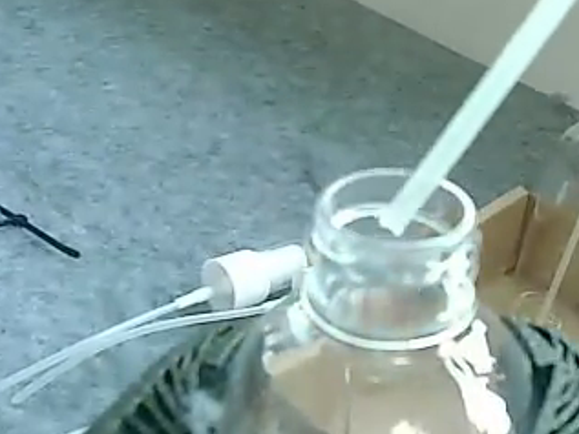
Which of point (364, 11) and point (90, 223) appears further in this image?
point (364, 11)

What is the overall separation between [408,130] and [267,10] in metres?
0.161

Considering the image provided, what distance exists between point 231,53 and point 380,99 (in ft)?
0.314

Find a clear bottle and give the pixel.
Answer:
(380,418)

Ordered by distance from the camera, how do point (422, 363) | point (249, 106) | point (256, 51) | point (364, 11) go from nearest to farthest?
point (422, 363) < point (249, 106) < point (256, 51) < point (364, 11)

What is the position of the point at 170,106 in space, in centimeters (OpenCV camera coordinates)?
(-6.1, -5.8, 44.2)

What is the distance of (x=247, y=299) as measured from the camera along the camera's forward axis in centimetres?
31.3

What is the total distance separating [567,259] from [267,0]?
0.343m

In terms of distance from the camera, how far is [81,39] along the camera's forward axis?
1.622ft

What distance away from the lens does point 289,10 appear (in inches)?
21.99

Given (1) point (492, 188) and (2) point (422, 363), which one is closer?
(2) point (422, 363)

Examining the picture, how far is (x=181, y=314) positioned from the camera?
32.1cm

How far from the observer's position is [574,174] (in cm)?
28.0

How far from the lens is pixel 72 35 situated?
495 mm

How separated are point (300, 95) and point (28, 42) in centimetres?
15.4

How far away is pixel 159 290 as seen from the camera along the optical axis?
33.1cm

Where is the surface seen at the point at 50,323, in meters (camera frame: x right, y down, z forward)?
(-0.084, 0.038, 0.313)

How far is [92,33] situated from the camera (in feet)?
1.641
